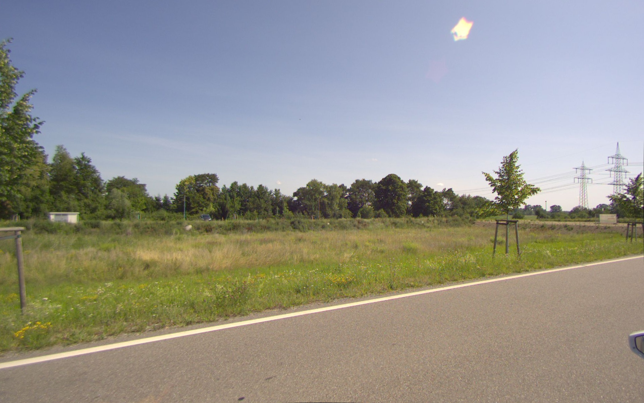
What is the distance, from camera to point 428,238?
35593mm

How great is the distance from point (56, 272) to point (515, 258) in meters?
19.9

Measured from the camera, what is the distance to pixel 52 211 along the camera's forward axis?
162 ft

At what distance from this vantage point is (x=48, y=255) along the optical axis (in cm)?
2171

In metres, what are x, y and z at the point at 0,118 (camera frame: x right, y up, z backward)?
(-5.06, 1.29, -5.16)

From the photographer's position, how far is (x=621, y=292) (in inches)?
229

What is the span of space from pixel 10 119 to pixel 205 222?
4593cm

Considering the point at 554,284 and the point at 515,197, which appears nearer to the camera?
the point at 554,284

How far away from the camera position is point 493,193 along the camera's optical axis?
12.4 m

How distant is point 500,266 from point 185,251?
20.1 meters

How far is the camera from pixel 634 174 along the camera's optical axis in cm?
1876

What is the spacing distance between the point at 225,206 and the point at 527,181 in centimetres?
6175

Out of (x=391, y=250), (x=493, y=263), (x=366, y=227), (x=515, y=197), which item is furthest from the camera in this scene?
(x=366, y=227)

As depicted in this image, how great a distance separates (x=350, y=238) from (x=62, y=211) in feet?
145

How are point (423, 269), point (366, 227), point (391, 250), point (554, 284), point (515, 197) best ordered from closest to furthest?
point (554, 284) < point (423, 269) < point (515, 197) < point (391, 250) < point (366, 227)

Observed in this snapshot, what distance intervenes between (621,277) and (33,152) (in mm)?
11471

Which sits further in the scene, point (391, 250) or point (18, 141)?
point (391, 250)

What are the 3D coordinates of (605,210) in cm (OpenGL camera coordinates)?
(5777, -128, -6791)

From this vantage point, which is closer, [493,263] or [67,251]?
[493,263]

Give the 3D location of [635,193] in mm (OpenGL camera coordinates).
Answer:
(17534, 564, -18591)

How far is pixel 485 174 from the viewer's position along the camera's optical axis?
42.0 feet

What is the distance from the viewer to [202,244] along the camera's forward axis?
29.5 metres

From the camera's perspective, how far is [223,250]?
79.8 ft
